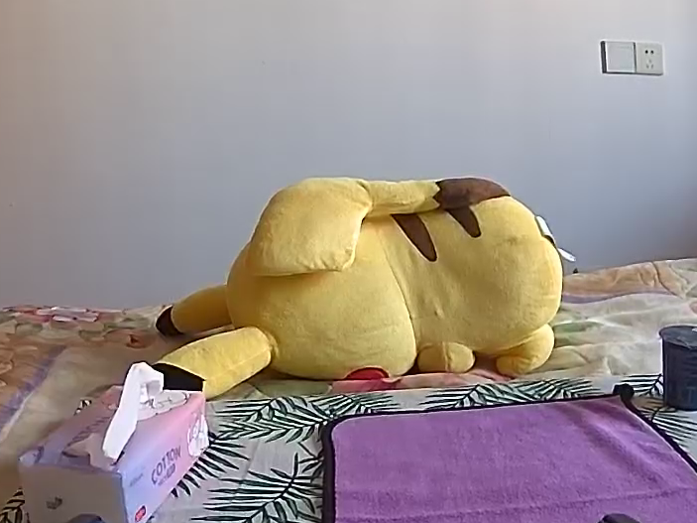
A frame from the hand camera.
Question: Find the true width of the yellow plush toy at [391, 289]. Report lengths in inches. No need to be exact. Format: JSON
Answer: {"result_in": 8}

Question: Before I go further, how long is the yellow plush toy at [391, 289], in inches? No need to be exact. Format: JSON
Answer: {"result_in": 15}

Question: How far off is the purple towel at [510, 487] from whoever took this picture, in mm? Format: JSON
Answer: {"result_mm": 503}

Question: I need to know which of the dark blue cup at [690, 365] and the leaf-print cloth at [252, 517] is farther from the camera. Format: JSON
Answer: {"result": "dark blue cup"}

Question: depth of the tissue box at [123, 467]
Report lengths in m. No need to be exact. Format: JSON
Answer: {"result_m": 0.45}

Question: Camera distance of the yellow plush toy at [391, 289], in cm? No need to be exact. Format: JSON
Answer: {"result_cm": 78}

